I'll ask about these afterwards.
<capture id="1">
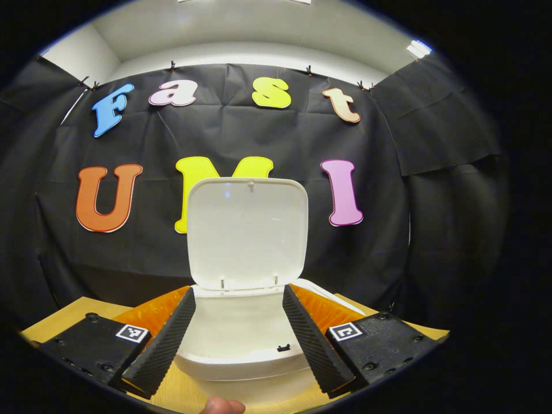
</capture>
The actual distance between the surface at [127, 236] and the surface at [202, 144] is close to four hundred sixty-one millimetres.
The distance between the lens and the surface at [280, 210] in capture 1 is two hundred eighty-nine millimetres.
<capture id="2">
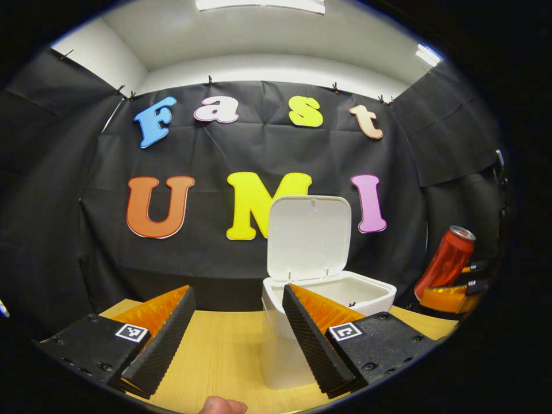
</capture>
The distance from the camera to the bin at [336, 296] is three hundred sixty-one millimetres.
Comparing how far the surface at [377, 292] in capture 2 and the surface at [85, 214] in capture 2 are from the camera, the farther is the surface at [85, 214] in capture 2.
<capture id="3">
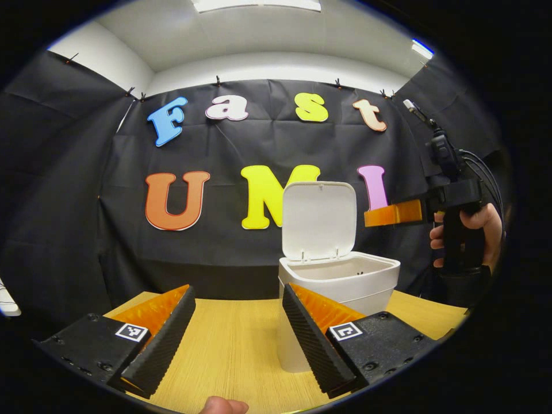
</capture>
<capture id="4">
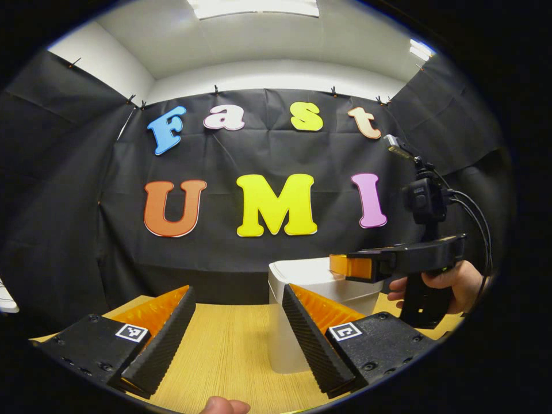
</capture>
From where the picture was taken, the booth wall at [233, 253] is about six hundred ninety-eight millimetres away.
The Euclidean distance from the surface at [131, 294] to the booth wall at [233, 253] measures five hundred sixty-one millimetres.
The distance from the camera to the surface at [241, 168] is eight hundred millimetres.
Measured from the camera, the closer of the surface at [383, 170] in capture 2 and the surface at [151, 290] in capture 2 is the surface at [151, 290] in capture 2.
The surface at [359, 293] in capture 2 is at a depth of three hundred six millimetres.
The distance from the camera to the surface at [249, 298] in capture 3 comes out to six hundred seventy-one millimetres.
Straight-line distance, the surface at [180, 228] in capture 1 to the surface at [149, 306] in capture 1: four hundred ninety-three millimetres.
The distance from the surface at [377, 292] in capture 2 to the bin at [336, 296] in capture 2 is one hundred twenty-five millimetres.
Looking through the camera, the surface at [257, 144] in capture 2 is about seven hundred sixty-five millimetres away.
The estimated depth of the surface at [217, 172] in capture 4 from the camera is seven hundred eighty-six millimetres.
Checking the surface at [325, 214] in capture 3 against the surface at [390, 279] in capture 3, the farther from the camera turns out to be the surface at [325, 214] in capture 3.
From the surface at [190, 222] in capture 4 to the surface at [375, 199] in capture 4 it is eight hundred fifty-two millimetres.
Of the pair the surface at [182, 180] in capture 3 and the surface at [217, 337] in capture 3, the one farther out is the surface at [182, 180] in capture 3.
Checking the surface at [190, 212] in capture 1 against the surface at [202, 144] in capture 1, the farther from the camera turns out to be the surface at [202, 144] in capture 1.
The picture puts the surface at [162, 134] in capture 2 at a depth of six hundred seventy-nine millimetres.
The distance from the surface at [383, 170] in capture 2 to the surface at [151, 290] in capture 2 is one thousand one hundred eighty-eight millimetres.
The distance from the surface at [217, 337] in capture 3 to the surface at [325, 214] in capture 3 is four hundred sixty-seven millimetres.
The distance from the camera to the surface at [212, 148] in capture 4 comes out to eight hundred six millimetres.
